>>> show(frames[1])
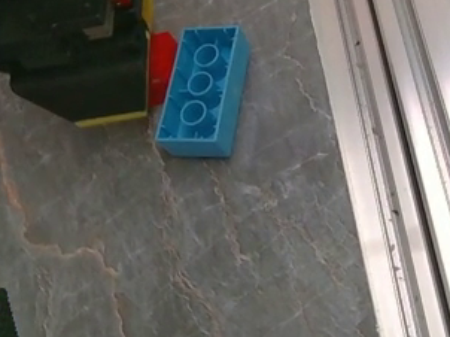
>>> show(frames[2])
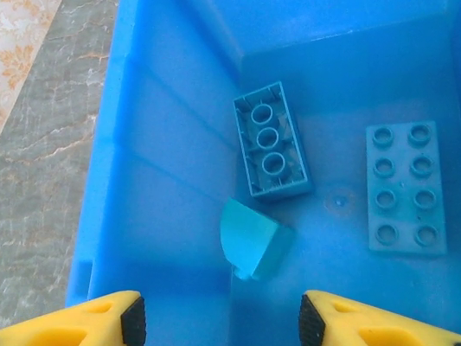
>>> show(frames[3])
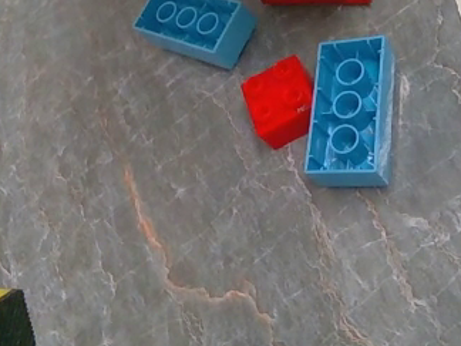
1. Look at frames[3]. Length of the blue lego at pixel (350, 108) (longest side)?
~6.6 cm
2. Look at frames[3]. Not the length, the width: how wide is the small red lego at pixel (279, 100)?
~3.2 cm
